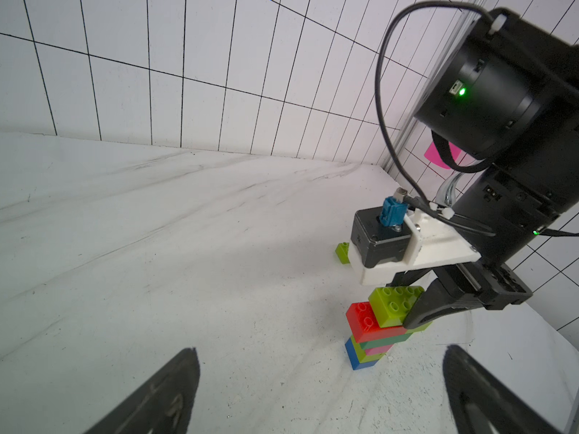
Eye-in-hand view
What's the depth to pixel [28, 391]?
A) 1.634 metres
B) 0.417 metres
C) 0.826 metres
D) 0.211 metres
D) 0.211 metres
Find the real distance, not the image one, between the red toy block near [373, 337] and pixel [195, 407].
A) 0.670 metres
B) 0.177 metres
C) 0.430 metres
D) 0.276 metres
B) 0.177 metres
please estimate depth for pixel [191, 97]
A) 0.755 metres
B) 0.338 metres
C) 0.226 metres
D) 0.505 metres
D) 0.505 metres
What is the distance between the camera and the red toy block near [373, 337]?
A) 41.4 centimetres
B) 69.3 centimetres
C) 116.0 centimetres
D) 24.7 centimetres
D) 24.7 centimetres
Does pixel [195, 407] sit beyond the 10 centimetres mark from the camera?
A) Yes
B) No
A) Yes
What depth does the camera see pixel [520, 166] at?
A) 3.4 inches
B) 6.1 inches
B) 6.1 inches
